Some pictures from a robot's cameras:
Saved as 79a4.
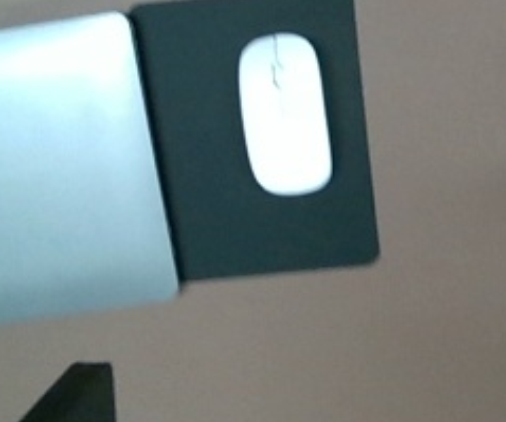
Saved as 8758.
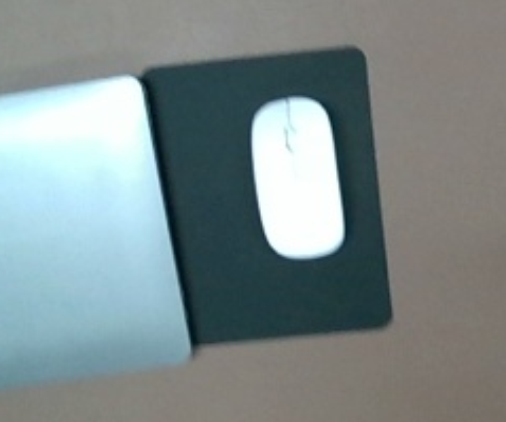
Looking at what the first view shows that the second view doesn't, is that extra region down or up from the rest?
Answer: down
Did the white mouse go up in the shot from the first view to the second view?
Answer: no
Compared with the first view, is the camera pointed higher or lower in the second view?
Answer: higher
